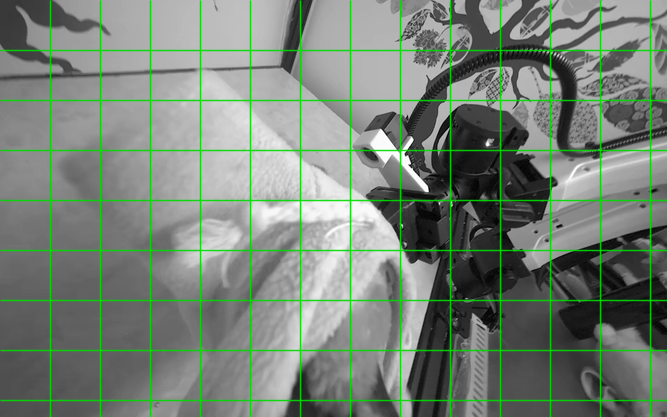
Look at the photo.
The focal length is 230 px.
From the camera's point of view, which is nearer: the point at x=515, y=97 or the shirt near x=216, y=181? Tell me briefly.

I'd say the shirt near x=216, y=181.

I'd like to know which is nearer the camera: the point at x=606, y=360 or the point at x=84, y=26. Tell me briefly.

The point at x=84, y=26 is in front.

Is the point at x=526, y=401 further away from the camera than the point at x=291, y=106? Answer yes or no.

No.

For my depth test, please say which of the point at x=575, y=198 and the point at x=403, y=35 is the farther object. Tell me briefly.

The point at x=403, y=35 is more distant.

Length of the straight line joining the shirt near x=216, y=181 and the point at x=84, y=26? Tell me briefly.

roughly 59.1 cm

